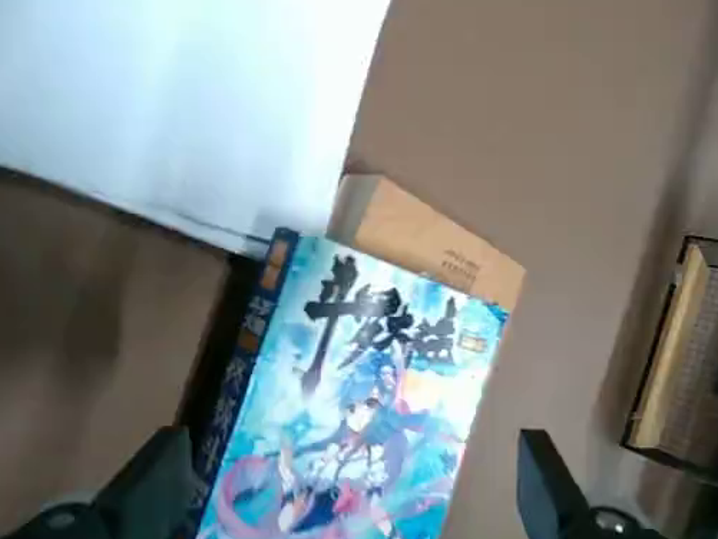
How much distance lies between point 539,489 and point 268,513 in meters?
0.132

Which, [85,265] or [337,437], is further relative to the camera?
[337,437]

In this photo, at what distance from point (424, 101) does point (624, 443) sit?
627mm

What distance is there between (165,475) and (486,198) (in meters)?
0.262

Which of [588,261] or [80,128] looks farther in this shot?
[588,261]

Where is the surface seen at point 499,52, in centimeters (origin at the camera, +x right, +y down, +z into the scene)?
(8.2, -12.7, 31.7)

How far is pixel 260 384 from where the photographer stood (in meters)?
0.197

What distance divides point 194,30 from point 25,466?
0.491 feet

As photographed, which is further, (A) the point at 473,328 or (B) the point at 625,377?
(B) the point at 625,377

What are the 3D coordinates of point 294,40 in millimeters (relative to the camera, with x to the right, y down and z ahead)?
(-25, -88, 214)

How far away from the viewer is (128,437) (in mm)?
204

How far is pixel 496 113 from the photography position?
329mm

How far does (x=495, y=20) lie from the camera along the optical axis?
0.306 m

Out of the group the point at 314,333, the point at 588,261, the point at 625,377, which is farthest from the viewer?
the point at 625,377

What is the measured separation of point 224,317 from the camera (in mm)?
223

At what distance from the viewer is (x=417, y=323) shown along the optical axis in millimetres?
249

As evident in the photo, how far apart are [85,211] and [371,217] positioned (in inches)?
4.48

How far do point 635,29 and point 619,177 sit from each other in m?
0.128

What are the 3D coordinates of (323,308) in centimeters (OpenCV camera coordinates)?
(-1.3, 1.5, 20.9)

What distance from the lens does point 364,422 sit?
0.239 meters

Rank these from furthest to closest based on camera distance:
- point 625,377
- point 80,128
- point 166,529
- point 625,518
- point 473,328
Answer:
point 625,377 > point 473,328 > point 80,128 > point 166,529 > point 625,518

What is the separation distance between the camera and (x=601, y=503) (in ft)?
2.313

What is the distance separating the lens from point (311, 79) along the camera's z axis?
22.2cm
